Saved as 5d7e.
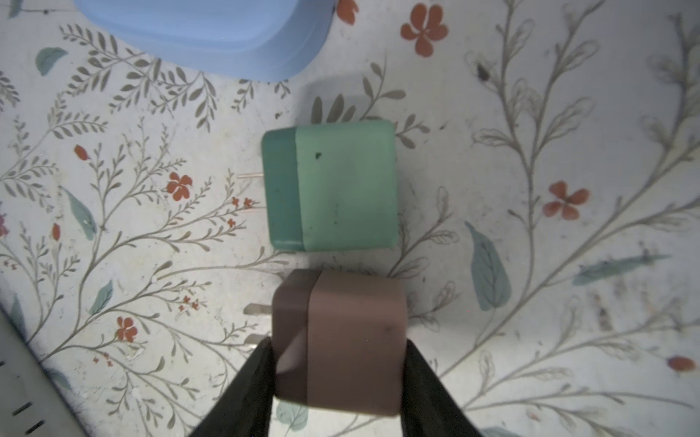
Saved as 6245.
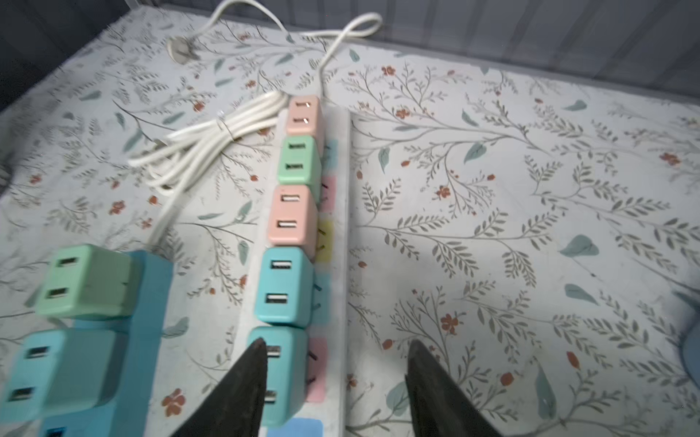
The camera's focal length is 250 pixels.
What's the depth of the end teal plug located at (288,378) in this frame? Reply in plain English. In this image, the depth of the end teal plug located at (288,378) is roughly 12.2 cm.
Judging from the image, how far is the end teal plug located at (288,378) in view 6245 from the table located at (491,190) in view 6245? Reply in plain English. The real-world distance between the end teal plug located at (288,378) in view 6245 and the table located at (491,190) in view 6245 is approximately 23.4 cm.
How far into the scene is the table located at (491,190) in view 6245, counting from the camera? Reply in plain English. Seen from the camera, the table located at (491,190) in view 6245 lies at a depth of 24.0 cm.
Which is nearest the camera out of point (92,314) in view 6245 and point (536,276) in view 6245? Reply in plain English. Between point (92,314) in view 6245 and point (536,276) in view 6245, the lens is nearest to point (92,314) in view 6245.
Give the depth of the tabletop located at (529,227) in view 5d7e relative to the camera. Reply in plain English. The tabletop located at (529,227) in view 5d7e lies at roughly 9.4 cm from the camera.
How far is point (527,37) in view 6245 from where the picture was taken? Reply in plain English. The scene depth at point (527,37) in view 6245 is 31.3 cm.
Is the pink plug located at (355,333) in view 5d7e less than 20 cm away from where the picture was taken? yep
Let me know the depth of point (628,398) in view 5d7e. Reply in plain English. Point (628,398) in view 5d7e is at a depth of 9.4 cm.
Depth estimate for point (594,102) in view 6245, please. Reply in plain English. Measured from the camera, point (594,102) in view 6245 is 27.7 cm away.
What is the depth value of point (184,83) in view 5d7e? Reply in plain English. The scene depth at point (184,83) in view 5d7e is 11.6 cm.
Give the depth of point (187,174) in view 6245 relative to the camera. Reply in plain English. The camera is separated from point (187,174) in view 6245 by 25.1 cm.
